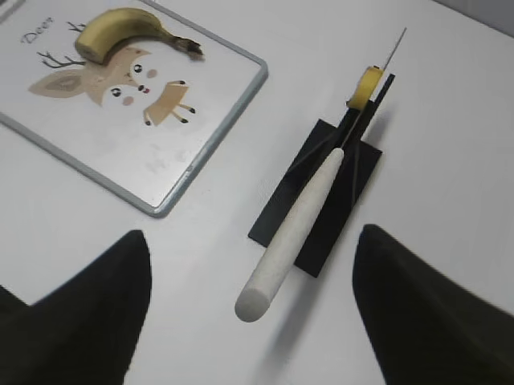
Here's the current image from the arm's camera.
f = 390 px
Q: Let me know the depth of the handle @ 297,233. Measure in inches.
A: 9.8in
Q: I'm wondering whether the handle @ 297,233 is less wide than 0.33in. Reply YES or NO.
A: NO
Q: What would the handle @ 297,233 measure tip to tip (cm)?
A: 13.2cm
